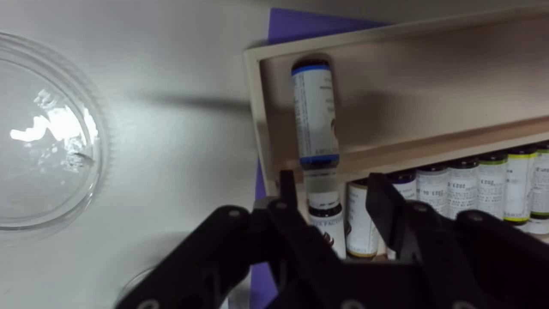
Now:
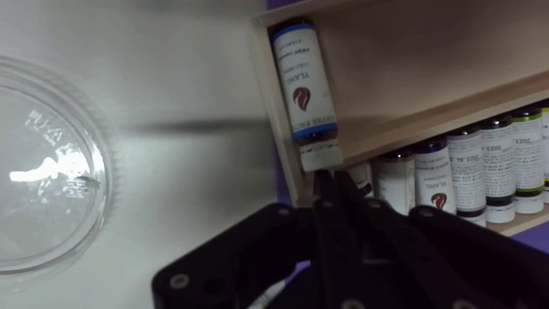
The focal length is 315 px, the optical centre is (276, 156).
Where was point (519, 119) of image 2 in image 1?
[486, 162]
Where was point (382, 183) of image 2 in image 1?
[352, 205]
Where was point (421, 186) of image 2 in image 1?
hidden
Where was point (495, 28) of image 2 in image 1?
[481, 74]
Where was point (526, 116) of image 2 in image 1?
[493, 160]
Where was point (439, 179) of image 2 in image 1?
hidden
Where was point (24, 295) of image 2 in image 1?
[14, 250]
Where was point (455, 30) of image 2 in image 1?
[442, 71]
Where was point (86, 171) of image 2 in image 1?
[84, 149]
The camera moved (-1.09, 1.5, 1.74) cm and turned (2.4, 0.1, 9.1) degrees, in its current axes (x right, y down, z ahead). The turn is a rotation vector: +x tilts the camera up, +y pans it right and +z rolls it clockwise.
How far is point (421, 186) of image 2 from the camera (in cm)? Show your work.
Same point in image 1: hidden, so can't triangulate
Estimated depth: about 21.0 cm
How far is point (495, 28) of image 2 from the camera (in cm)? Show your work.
Same point in image 1: (481, 74)
Lens distortion: small
With the camera's turn undone = (481, 74) rotated by (-2.4, -0.1, -9.1) degrees = (463, 57)
Parallax in x = 463 - 495 = -32 px
Pixels from centre = 463 - 276 = 187 px
Depth = (focal length * move right - pixels from centre * move ahead) / parallax = (315 * (-1.09) - 187 * 1.74) / (-32) = (-343.35 - 325.38) / (-32) = -668.73 / (-32) = 20.9 cm
